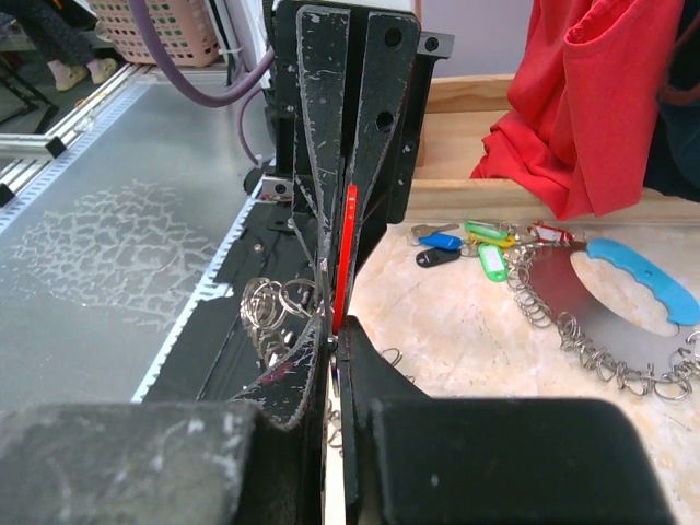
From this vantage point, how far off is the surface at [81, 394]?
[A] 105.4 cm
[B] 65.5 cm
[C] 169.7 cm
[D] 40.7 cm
[D] 40.7 cm
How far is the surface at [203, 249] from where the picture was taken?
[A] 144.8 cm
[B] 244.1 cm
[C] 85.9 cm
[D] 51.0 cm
[D] 51.0 cm
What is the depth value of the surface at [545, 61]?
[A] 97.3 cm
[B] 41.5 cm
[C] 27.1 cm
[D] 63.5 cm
[B] 41.5 cm
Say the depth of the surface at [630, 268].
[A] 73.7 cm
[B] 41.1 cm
[B] 41.1 cm
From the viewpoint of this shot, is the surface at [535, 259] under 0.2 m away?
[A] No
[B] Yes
[A] No
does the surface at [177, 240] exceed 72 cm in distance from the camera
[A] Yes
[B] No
[B] No
